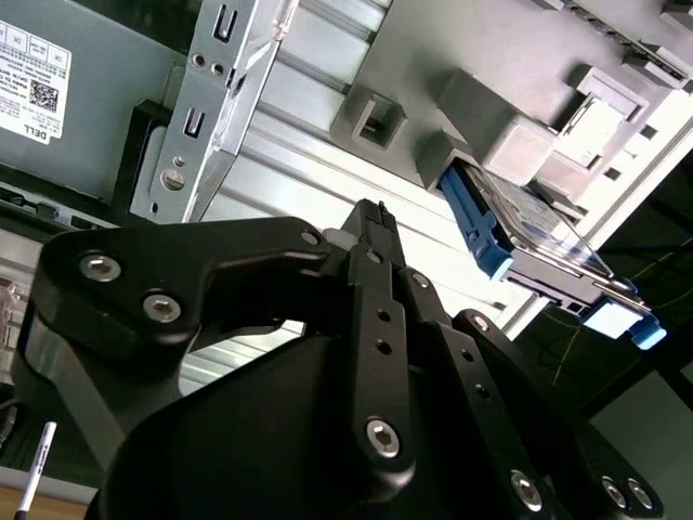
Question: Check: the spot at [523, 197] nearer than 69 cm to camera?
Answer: Yep

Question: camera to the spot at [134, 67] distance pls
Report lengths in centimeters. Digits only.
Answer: 16.6

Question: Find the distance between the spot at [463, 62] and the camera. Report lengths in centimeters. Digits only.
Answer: 30.9

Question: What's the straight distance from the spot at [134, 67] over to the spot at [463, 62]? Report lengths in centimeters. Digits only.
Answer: 23.1

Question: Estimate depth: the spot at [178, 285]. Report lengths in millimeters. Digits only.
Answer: 78

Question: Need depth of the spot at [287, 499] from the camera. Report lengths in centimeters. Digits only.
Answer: 5.8

